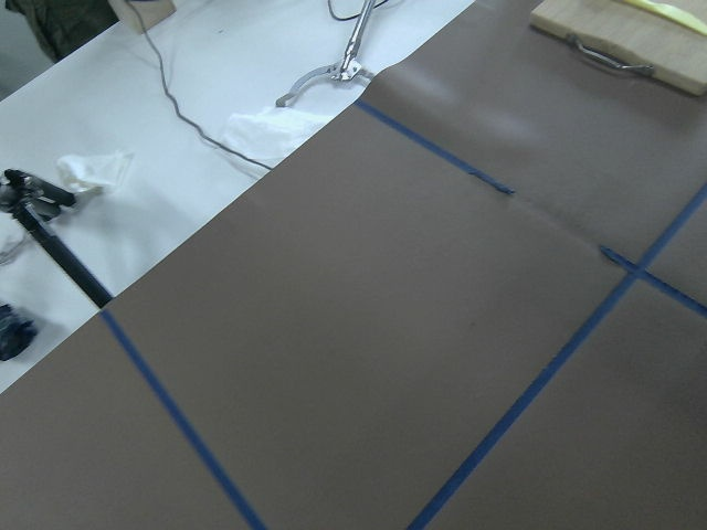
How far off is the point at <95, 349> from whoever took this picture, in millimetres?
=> 547 millimetres
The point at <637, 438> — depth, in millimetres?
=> 418 millimetres
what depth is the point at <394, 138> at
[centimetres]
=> 62.6 centimetres
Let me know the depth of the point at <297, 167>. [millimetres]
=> 628 millimetres
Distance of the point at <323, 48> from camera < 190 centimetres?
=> Yes
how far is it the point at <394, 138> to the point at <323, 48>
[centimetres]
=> 35.0 centimetres
